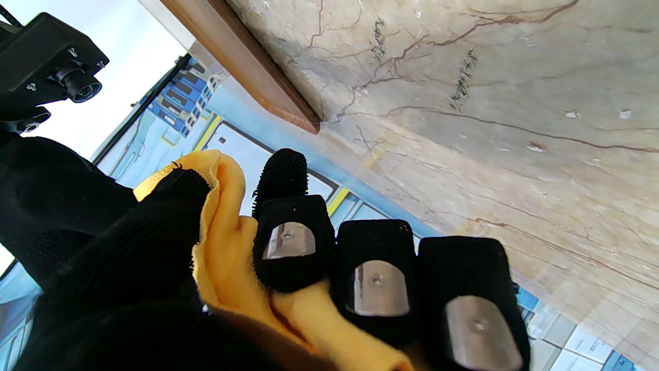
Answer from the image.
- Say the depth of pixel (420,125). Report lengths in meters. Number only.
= 0.207
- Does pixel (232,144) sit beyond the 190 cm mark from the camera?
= no
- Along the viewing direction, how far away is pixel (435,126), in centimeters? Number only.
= 19.5
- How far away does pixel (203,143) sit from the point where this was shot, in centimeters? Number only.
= 86.1
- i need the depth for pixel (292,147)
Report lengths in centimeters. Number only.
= 68.7
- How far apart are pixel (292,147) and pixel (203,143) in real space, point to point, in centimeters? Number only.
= 34.2
